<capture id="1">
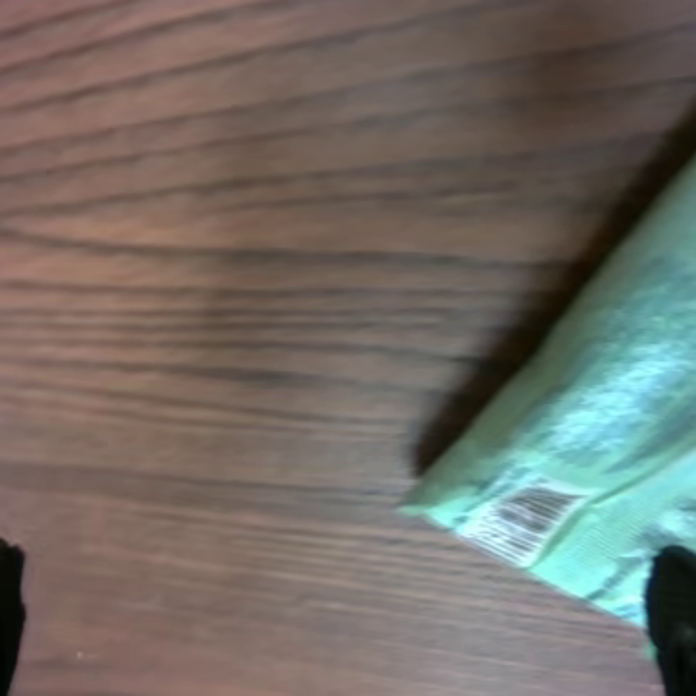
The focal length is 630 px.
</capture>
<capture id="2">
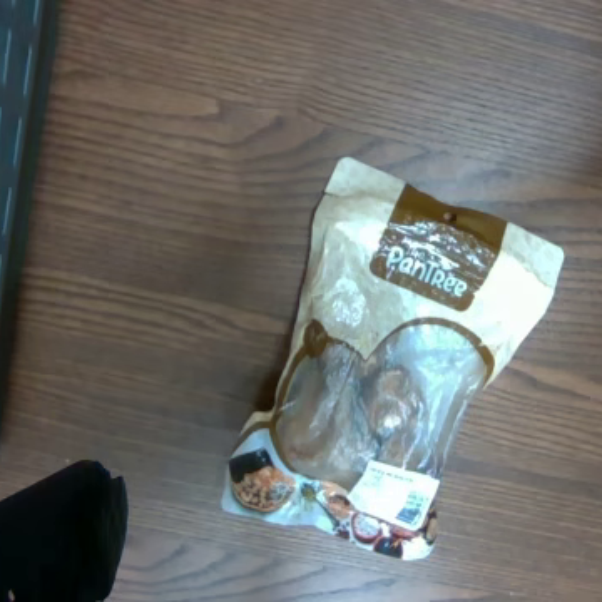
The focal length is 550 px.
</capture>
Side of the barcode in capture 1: right.
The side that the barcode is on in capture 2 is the right.
